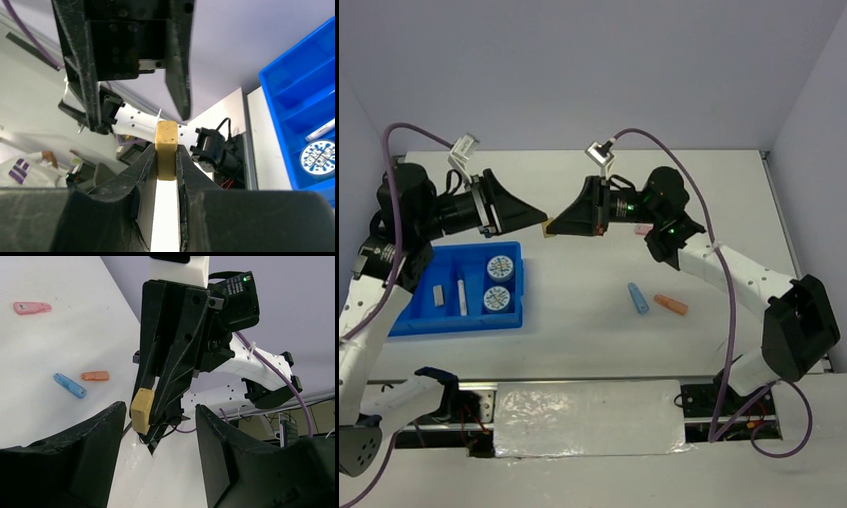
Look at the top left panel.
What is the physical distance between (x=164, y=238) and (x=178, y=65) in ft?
2.118

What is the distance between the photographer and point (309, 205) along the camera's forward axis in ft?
0.105

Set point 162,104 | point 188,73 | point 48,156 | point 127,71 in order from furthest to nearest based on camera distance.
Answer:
point 48,156
point 162,104
point 127,71
point 188,73

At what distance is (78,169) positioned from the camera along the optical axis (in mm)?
2647

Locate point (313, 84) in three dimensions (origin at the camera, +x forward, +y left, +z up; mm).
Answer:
(471, -320, 91)

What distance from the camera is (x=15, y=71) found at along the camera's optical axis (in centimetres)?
228.2

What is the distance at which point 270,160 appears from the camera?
50.6 centimetres

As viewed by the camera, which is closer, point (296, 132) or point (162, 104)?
point (296, 132)

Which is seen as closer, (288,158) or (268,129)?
(288,158)

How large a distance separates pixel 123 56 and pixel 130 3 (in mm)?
40

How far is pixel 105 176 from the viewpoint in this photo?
1.823 metres

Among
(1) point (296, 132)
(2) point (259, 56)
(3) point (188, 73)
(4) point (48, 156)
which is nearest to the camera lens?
(3) point (188, 73)

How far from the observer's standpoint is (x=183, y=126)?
0.516 metres

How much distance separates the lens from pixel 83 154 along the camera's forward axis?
288.2 cm

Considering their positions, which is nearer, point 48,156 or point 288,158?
point 288,158

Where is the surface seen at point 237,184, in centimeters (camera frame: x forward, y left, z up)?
(54.2, -17.2, -14.3)

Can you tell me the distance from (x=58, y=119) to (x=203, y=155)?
249.1 cm

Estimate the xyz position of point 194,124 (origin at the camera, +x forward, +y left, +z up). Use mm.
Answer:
(862, -107, 7)

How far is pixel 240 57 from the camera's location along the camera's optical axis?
2.166 ft

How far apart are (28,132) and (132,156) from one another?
1.281m

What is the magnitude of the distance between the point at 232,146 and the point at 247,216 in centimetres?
61.5

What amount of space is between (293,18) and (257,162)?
38.3 cm

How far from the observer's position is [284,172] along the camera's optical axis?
0.462m
